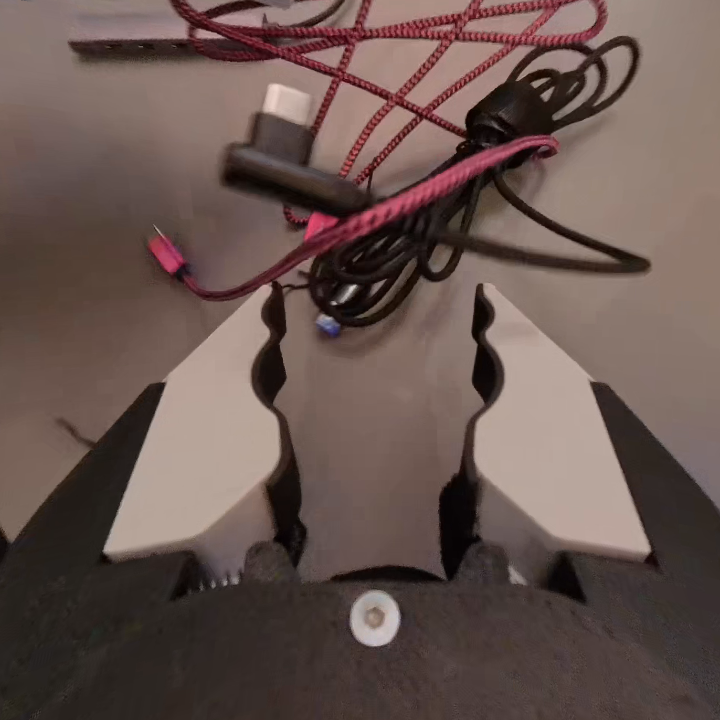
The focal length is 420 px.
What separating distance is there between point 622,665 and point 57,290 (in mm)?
243

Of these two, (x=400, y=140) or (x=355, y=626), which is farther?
(x=400, y=140)

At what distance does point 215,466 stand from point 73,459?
0.509 ft

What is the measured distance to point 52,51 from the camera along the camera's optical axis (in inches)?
9.02

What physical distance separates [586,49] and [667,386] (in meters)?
0.166

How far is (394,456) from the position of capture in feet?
0.595

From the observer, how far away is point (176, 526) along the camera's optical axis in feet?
0.218

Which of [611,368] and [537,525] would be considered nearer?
[537,525]

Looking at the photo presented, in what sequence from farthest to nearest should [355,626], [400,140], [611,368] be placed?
[400,140] > [611,368] > [355,626]

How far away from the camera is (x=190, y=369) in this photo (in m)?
0.095

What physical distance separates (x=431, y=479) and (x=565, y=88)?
0.185 metres

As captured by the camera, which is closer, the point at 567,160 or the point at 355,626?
the point at 355,626

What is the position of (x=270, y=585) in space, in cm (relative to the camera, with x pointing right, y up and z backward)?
(-1.1, -2.7, -5.5)

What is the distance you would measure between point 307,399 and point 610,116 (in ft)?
0.669

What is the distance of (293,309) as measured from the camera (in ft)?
0.640

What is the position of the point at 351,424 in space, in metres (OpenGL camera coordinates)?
(-0.003, -0.027, -0.185)

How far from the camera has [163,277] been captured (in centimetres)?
20.3

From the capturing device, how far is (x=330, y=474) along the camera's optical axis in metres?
0.182

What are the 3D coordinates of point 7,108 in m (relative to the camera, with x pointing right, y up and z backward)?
(-0.188, 0.135, -0.225)

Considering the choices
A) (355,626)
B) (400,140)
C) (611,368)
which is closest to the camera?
(355,626)

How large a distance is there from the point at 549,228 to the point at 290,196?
133 mm

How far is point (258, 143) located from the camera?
0.134m

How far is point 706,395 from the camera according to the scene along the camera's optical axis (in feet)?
0.570
